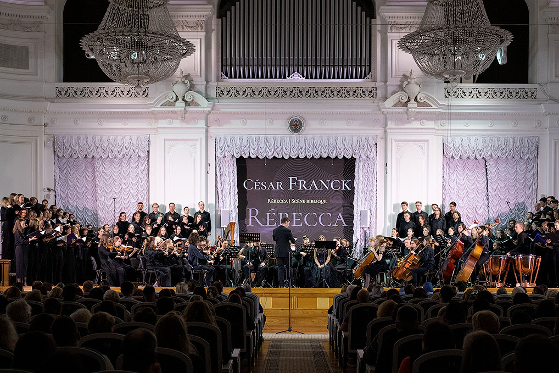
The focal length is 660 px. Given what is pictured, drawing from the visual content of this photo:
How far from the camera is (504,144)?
54.6ft

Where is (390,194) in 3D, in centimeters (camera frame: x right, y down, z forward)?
(280, 21, 1656)

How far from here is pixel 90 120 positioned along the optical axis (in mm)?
17047

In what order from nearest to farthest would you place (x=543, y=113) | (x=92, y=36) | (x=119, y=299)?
(x=119, y=299)
(x=92, y=36)
(x=543, y=113)

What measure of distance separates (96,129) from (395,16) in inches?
323

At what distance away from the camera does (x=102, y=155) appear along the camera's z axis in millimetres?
17021

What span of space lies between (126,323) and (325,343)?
5.34m

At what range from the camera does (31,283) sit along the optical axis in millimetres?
14107

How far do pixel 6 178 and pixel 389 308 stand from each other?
13.5 m

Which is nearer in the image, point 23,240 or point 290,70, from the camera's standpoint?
point 23,240

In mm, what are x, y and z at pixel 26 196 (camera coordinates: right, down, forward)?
(-6404, 249, 16857)

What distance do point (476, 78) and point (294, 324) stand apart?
29.5 ft

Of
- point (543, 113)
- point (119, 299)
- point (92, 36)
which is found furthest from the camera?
point (543, 113)

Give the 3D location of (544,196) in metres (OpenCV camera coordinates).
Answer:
(6.60, 0.26, 16.19)

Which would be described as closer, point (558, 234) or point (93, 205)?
point (558, 234)

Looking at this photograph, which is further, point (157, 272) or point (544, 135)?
point (544, 135)

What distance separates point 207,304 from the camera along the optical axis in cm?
530

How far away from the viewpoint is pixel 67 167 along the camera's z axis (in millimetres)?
17052

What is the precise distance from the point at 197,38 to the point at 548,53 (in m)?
9.09

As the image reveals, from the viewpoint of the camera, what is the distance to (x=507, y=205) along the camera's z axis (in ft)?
54.9

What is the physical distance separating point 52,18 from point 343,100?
793cm

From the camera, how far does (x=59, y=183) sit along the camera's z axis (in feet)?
55.9

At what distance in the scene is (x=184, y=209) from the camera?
16.0 metres
